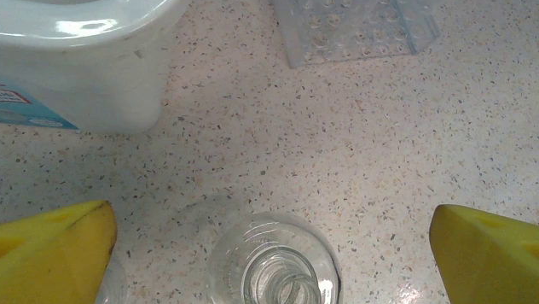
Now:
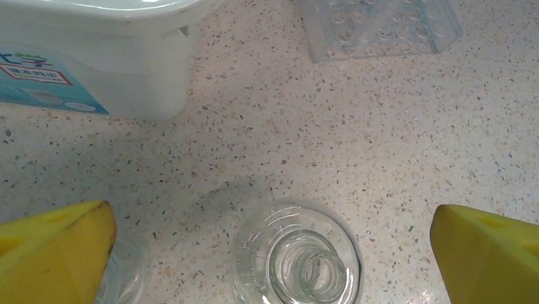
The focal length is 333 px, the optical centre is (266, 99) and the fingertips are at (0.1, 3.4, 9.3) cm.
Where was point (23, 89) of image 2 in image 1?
out of view
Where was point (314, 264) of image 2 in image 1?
[289, 286]
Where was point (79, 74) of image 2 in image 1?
[36, 94]
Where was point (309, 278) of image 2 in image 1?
[284, 300]
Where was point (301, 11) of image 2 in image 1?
[277, 16]
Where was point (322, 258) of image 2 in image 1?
[297, 281]
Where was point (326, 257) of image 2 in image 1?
[300, 280]
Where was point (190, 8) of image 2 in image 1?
[134, 35]
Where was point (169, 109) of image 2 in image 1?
[141, 123]
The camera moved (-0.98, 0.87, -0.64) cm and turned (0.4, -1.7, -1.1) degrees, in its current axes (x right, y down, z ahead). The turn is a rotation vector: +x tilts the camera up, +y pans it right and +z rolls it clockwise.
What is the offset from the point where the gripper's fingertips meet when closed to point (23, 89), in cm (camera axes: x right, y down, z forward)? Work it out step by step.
Match in image 1: out of view, so can't triangulate
Depth by eye ≈ 18.7 cm
Right of the camera ≈ -13.9 cm
Down from the camera ≈ -0.6 cm
From the fingertips = (right, down, depth) - fingertips = (-13.9, -0.6, 18.7) - (0.1, 3.4, 9.3) = (-14.0, -4.0, 9.4) cm
Between the fingers? no
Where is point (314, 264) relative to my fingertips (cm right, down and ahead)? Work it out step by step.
Match in image 1: (289, 286)
Lens distortion: small
Corrected for the turn = (289, 286) rotated by (-0.4, 1.7, 1.1) degrees = (295, 290)
Parallax in y = 290 - 264 = 26 px
Pixels from centre = 290 - 99 = 191 px
Depth = (focal length × move down - pixels from centre × move ahead) / parallax = (333 × 0.87 - 191 × (-0.64)) / 26 = (289.71 - (-122.24)) / 26 = 411.95 / 26 = 15.8 cm
Right of the camera = (x - centre x) × depth / focal length = (314 - 266) × 15.8 / 333 = 2.3 cm
Down from the camera = (y - centre y) × depth / focal length = (264 - 99) × 15.8 / 333 = 7.8 cm
From the fingertips = (right, down, depth) - fingertips = (2.3, 7.8, 15.8) - (0.1, 3.4, 9.3) = (2.2, 4.4, 6.5) cm
Between the fingers? no
